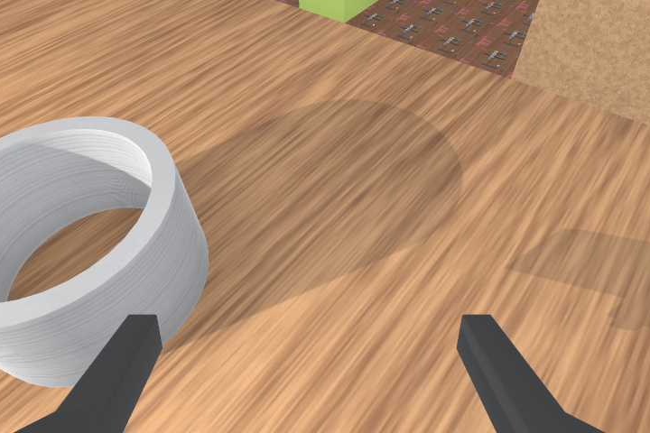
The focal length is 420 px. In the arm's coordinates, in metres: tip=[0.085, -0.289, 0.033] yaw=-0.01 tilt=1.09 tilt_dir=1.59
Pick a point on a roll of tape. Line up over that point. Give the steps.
Roll of tape: at (28, 208)
Going straight down, the gripper lands at: (317, 394)
Gap right in the picture: about -0.122 m
Gap up in the picture: about 0.072 m
Picture right, in the arm's axes = (cos(yaw), sin(yaw)) = (cos(-0.01), sin(-0.01)) = (1.000, -0.010)
Picture up, in the arm's axes = (-sin(yaw), cos(yaw)) = (0.010, 1.000)
Move = gap right * picture right + gap up * picture up = -0.122 * (1.000, -0.010) + 0.072 * (0.010, 1.000) = (-0.121, 0.073) m
Target = tip + move = (0.085, -0.289) + (-0.121, 0.073) = (-0.036, -0.216) m
Distance to move = sqrt((-0.121)^2 + 0.073^2) = 0.141 m
Lined up before moving (within 0.02 m)? 0.141 >= 0.02, so no
